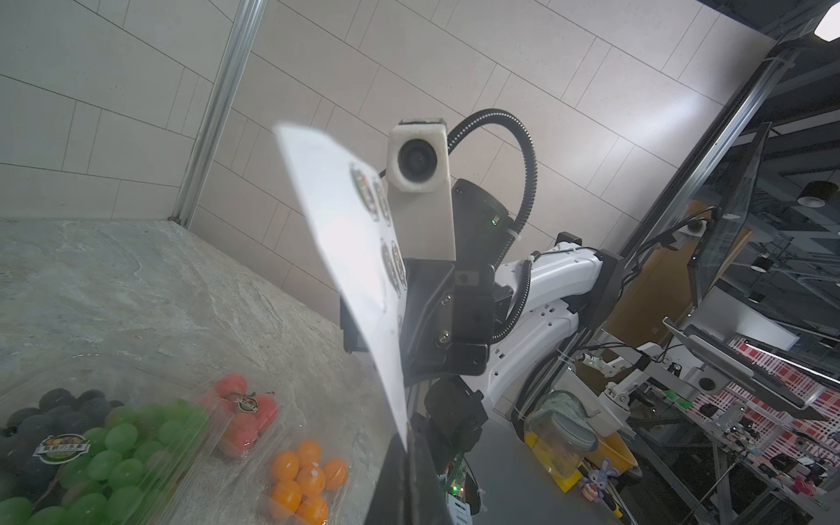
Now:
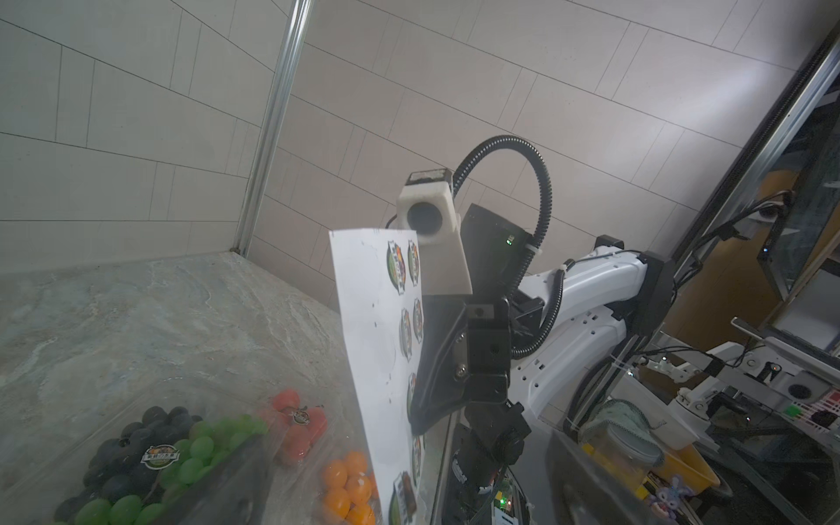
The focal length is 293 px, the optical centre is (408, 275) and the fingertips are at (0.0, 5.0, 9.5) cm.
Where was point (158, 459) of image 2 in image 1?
[58, 451]
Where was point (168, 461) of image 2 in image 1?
[73, 454]
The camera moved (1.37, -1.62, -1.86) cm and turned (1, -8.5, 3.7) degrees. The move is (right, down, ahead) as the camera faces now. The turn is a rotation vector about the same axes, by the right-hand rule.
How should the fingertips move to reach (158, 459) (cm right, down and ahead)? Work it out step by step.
Match in image 1: (58, 451)
Lens distortion: small
Without the rotation = (58, 451) rotated by (-1, 8.5, -3.7) degrees = (155, 451)
Parallax in y = 451 - 459 = -8 px, too small to triangulate
Depth by eye ≈ 23.9 cm
Right of the camera ≈ -20.4 cm
Down from the camera ≈ 14.1 cm
Offset = (right, down, depth) - fingertips = (-20.4, 14.1, 23.9) - (0.0, 5.0, 9.5) = (-20.4, 9.1, 14.4) cm
Between the fingers? no
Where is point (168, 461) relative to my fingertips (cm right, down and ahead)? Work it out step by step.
Match in image 1: (73, 454)
Lens distortion: small
Without the rotation = (73, 454) rotated by (-1, 8.5, -3.7) degrees = (167, 454)
Parallax in y = 454 - 461 = -7 px, too small to triangulate
Depth by eye ≈ 24.3 cm
Right of the camera ≈ -19.9 cm
Down from the camera ≈ 14.5 cm
Offset = (right, down, depth) - fingertips = (-19.9, 14.5, 24.3) - (0.0, 5.0, 9.5) = (-19.9, 9.5, 14.8) cm
Between the fingers? no
